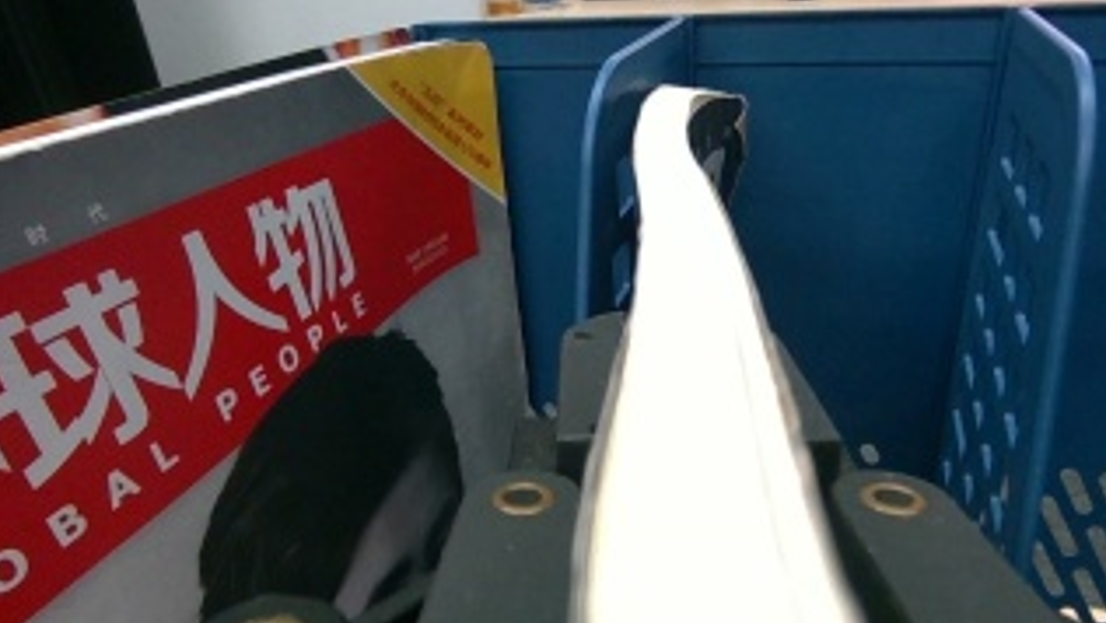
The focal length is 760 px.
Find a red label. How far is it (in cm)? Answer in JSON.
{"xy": [68, 386], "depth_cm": 12.1}
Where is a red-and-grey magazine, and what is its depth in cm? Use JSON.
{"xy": [190, 362], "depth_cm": 14.3}
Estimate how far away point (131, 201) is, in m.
0.133
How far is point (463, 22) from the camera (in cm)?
22.4
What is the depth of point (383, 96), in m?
0.200
